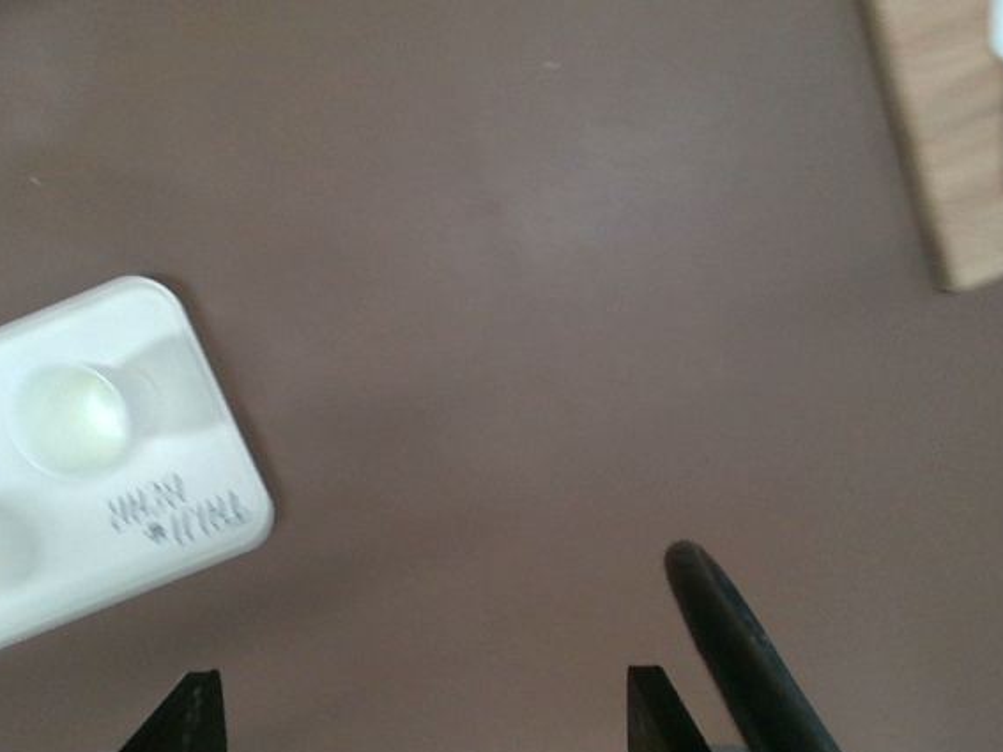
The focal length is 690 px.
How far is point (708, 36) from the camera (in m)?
0.493
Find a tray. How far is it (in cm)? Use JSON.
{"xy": [167, 515], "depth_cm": 53.6}
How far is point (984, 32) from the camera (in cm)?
48.6
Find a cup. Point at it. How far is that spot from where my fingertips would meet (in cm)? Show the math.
Where the fingertips would meet: pixel (424, 676), depth ≈ 16.4 cm
Cup: pixel (71, 416), depth ≈ 52.1 cm
Forward = object depth - fingertip depth = 52.1 - 16.4 = 35.7 cm
Right of the fingertips ≈ -29.4 cm
Down from the fingertips ≈ -6.8 cm
Total distance = sqrt(forward^2 + right^2 + down^2) = sqrt(35.7^2 + (-29.4)^2 + (-6.8)^2) = 46.7 cm
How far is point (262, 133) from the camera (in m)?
0.494
